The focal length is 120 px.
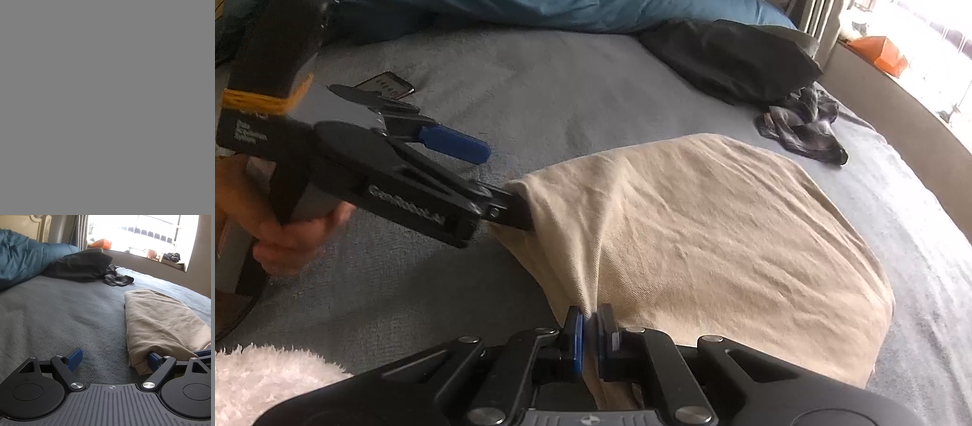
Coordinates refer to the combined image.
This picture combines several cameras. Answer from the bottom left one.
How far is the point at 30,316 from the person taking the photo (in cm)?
22.2

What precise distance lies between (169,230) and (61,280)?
230.0 cm

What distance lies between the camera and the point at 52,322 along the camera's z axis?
0.220m

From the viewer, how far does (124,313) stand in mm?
287

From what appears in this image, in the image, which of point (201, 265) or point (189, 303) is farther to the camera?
point (201, 265)

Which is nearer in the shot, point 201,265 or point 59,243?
point 59,243

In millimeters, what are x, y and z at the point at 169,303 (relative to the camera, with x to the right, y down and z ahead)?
(160, -43, 276)

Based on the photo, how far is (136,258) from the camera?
139.7cm

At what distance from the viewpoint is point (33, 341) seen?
0.563ft

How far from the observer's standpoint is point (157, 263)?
135.0cm

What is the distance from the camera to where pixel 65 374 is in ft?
0.238

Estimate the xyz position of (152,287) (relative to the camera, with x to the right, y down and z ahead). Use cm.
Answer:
(22.1, -15.9, 53.3)

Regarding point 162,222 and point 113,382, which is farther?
point 162,222

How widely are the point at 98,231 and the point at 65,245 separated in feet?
5.468

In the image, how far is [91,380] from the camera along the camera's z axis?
13.6 cm

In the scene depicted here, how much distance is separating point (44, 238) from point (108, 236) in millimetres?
1360

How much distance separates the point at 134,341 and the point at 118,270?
2.356ft
